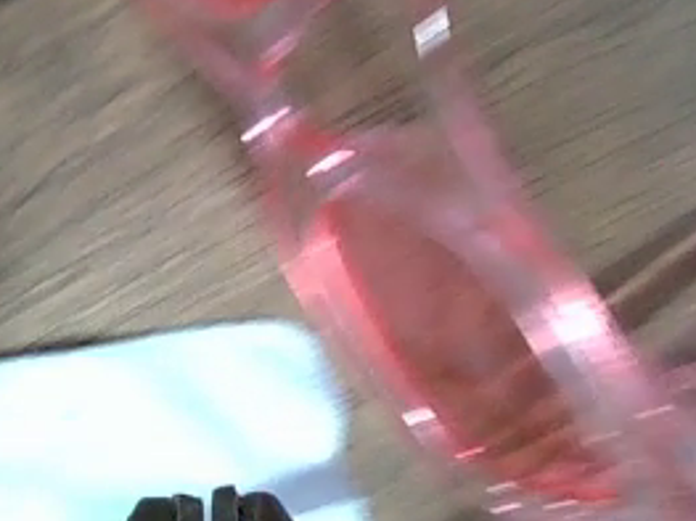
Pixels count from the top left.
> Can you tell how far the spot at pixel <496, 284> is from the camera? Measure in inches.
It's roughly 6.4 inches from the lens.
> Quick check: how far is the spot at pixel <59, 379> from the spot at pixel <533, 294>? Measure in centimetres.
7.5 centimetres
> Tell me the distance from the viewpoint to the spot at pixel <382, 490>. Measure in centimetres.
15.9 centimetres.
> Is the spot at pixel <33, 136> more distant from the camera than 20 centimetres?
no
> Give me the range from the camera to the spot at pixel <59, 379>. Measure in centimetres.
13.1 centimetres.
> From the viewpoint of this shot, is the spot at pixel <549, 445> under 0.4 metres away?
yes
